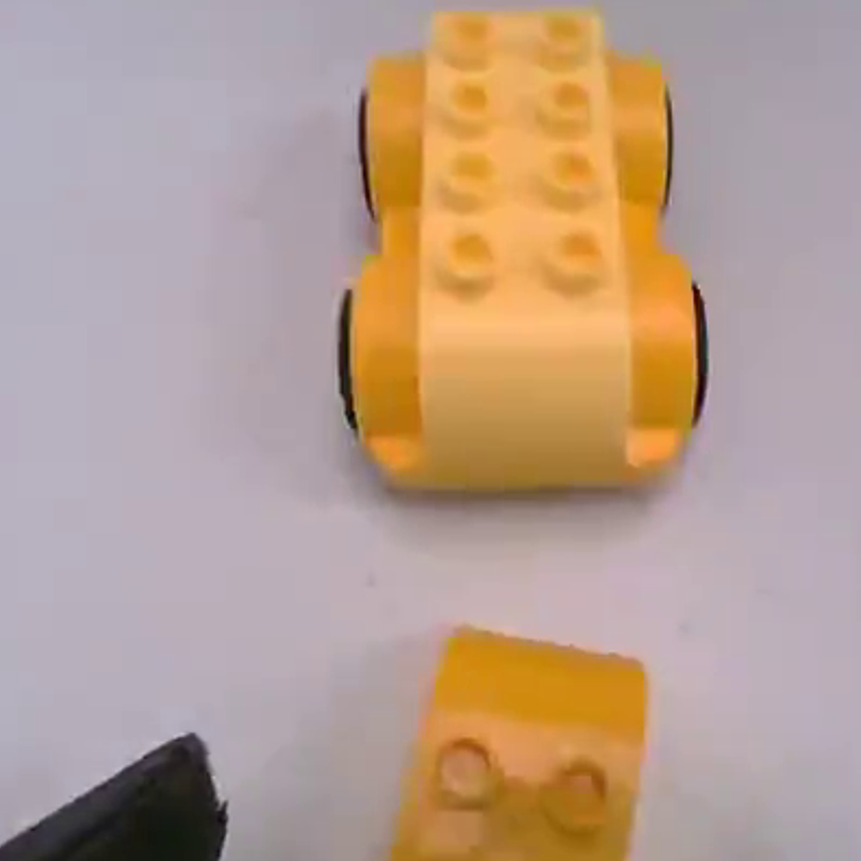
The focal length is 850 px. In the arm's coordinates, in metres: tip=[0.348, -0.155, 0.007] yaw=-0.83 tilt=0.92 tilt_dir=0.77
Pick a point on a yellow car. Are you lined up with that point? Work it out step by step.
Yellow car: at (522, 346)
Where the gripper would land, going straight down: (568, 796)
Error right in the image ≈ -0.006 m
Error up in the image ≈ 0.063 m
Image right, in the arm's axes = (cos(yaw), sin(yaw)) = (cos(-0.83), sin(-0.83)) = (0.675, -0.738)
Image up, in the arm's axes = (-sin(yaw), cos(yaw)) = (0.738, 0.675)
Move = error right × image right + error up × image up = -0.006 × (0.675, -0.738) + 0.063 × (0.738, 0.675) = (0.042, 0.047) m
Goal = tip + move = (0.348, -0.155) + (0.042, 0.047) = (0.390, -0.108) m
Distance to move = √(0.042² + 0.047²) = 0.063 m
Lined up (within 0.02 m)? 0.063 ≥ 0.02, so no
